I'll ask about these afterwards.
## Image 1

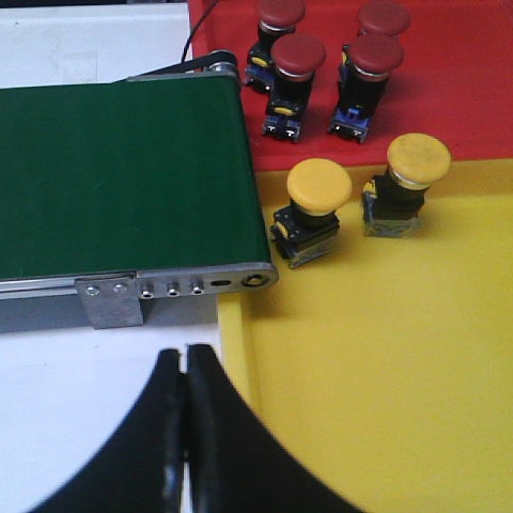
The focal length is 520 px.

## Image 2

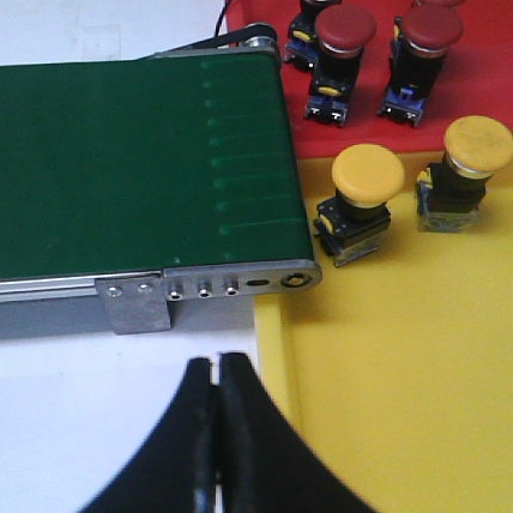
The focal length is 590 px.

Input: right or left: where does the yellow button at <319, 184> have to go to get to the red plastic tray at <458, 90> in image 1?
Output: right
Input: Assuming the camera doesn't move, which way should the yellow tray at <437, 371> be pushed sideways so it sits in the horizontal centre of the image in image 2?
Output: left
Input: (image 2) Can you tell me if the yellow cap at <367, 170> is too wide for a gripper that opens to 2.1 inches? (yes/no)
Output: no
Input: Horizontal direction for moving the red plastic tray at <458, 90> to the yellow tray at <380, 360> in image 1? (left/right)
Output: left
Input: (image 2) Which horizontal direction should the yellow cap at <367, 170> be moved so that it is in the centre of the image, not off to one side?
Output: left
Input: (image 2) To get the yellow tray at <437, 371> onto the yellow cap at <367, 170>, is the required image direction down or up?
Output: up
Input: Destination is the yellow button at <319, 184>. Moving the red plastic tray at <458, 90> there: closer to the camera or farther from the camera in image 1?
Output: closer
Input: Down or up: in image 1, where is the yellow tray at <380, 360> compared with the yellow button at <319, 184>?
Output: down
